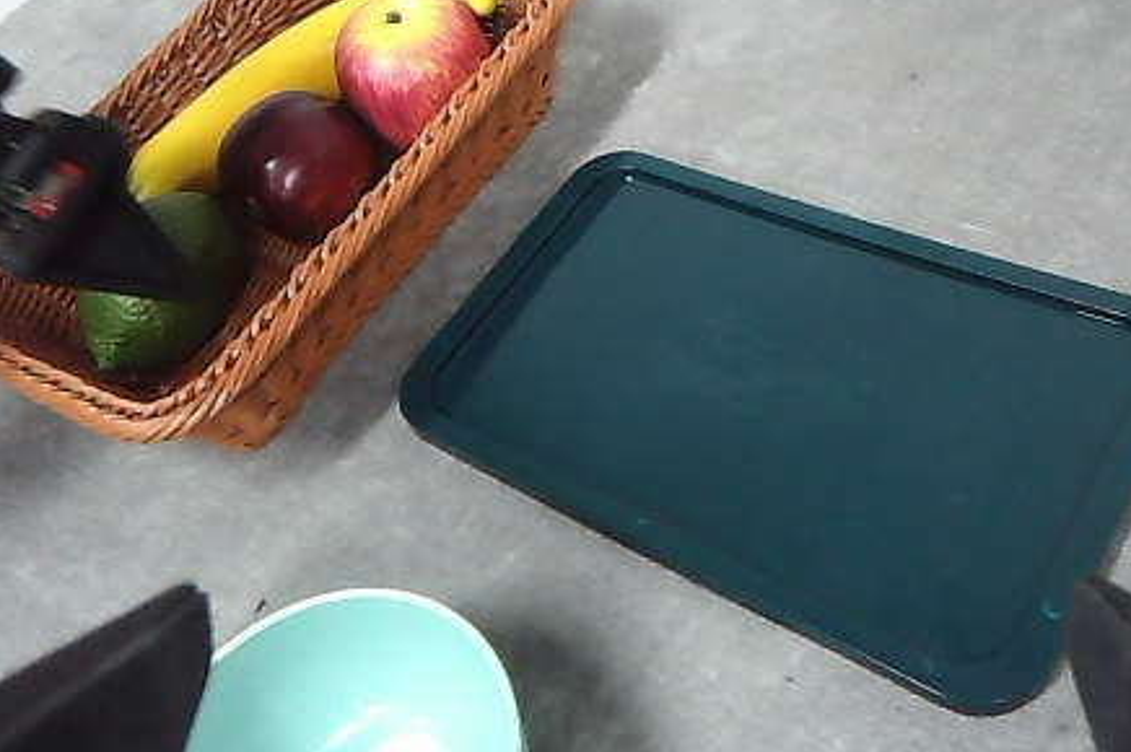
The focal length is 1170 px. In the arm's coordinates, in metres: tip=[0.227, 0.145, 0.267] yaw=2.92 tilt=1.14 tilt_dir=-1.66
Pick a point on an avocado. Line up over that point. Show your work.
Avocado: at (154, 322)
Where the gripper would land: below the picture
Error right in the picture ≈ -0.253 m
Error up in the picture ≈ 0.264 m
Picture right, in the arm's axes = (cos(yaw), sin(yaw)) = (cos(2.92), sin(2.92)) = (-0.976, 0.220)
Picture up, in the arm's axes = (-sin(yaw), cos(yaw)) = (-0.220, -0.976)
Move = error right × picture right + error up × picture up = -0.253 × (-0.976, 0.220) + 0.264 × (-0.220, -0.976) = (0.189, -0.313) m
New position = tip + move = (0.227, 0.145) + (0.189, -0.313) = (0.416, -0.168) m
Length of the move = √(0.189² + (-0.313)²) = 0.366 m
Lined up already (within 0.02 m)? 0.366 ≥ 0.02, so no
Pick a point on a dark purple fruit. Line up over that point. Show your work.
Dark purple fruit: at (302, 159)
Where the gripper would land: below the picture
Error right in the picture ≈ -0.191 m
Error up in the picture ≈ 0.325 m
Picture right, in the arm's axes = (cos(yaw), sin(yaw)) = (cos(2.92), sin(2.92)) = (-0.976, 0.220)
Picture up, in the arm's axes = (-sin(yaw), cos(yaw)) = (-0.220, -0.976)
Move = error right × picture right + error up × picture up = -0.191 × (-0.976, 0.220) + 0.325 × (-0.220, -0.976) = (0.115, -0.359) m
New position = tip + move = (0.227, 0.145) + (0.115, -0.359) = (0.342, -0.214) m
Length of the move = √(0.115² + (-0.359)²) = 0.377 m
Lined up already (within 0.02 m)? 0.377 ≥ 0.02, so no
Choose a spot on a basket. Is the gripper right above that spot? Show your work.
Basket: at (398, 224)
Where the gripper would land: below the picture
Error right in the picture ≈ -0.155 m
Error up in the picture ≈ 0.300 m
Picture right, in the arm's axes = (cos(yaw), sin(yaw)) = (cos(2.92), sin(2.92)) = (-0.976, 0.220)
Picture up, in the arm's axes = (-sin(yaw), cos(yaw)) = (-0.220, -0.976)
Move = error right × picture right + error up × picture up = -0.155 × (-0.976, 0.220) + 0.300 × (-0.220, -0.976) = (0.085, -0.327) m
New position = tip + move = (0.227, 0.145) + (0.085, -0.327) = (0.312, -0.182) m
Length of the move = √(0.085² + (-0.327)²) = 0.338 m
Lined up (within 0.02 m)? 0.338 ≥ 0.02, so no
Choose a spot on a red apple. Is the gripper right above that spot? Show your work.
Red apple: at (413, 63)
Where the gripper would land: below the picture
Error right in the picture ≈ -0.142 m
Error up in the picture ≈ 0.363 m
Picture right, in the arm's axes = (cos(yaw), sin(yaw)) = (cos(2.92), sin(2.92)) = (-0.976, 0.220)
Picture up, in the arm's axes = (-sin(yaw), cos(yaw)) = (-0.220, -0.976)
Move = error right × picture right + error up × picture up = -0.142 × (-0.976, 0.220) + 0.363 × (-0.220, -0.976) = (0.059, -0.386) m
New position = tip + move = (0.227, 0.145) + (0.059, -0.386) = (0.286, -0.241) m
Length of the move = √(0.059² + (-0.386)²) = 0.390 m
Lined up (within 0.02 m)? 0.390 ≥ 0.02, so no
